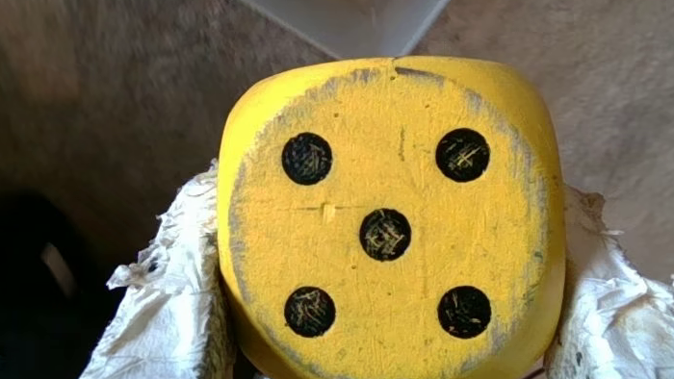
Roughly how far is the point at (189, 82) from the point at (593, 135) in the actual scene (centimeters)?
Estimated: 30.8 centimeters.

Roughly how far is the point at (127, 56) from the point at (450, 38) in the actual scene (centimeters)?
Estimated: 23.3 centimeters.

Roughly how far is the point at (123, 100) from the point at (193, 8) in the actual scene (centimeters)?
Estimated: 9.5 centimeters.

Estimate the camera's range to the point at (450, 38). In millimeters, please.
Approximately 441 millimeters.

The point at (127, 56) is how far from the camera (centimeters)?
Roughly 45.6 centimeters.

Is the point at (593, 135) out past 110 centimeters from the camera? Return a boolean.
false

